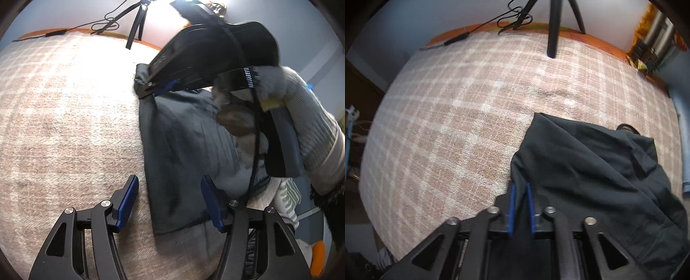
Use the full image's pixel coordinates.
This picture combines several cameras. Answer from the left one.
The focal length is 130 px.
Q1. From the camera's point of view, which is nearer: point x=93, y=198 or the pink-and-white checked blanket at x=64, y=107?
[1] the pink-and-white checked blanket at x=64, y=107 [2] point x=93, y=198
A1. [2]

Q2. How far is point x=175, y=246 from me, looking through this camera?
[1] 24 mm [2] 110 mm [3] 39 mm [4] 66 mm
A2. [2]

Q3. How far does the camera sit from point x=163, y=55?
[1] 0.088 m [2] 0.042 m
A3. [1]

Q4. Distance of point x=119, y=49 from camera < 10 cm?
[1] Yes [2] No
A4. [2]

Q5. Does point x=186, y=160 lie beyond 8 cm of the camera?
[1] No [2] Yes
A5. [2]

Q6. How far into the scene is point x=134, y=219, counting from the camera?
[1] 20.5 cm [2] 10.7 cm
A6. [2]

